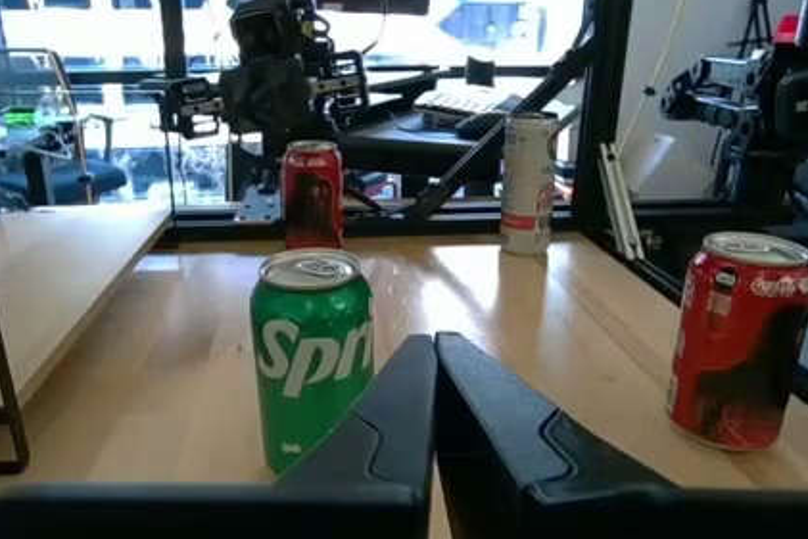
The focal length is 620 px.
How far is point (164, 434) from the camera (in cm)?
39.0
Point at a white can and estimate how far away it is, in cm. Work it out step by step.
Position in the image: (530, 135)
Opposite edges: (522, 254), (533, 113)
Size in the image = sqrt((533 - 522)^2 + (254 - 113)^2) = 141 px
Real size: about 15.7 cm
Distance = focal length * real size / size in the image = 620 * 15.7 / 141 = 69.0 cm
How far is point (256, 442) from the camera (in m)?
0.383
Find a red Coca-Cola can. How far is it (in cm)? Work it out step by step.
Position in the image: (749, 288)
Opposite edges: (718, 445), (760, 234)
Size in the image = sqrt((760 - 718)^2 + (445 - 234)^2) = 215 px
Real size: about 12.8 cm
Distance = focal length * real size / size in the image = 620 * 12.8 / 215 = 36.9 cm
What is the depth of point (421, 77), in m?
1.323
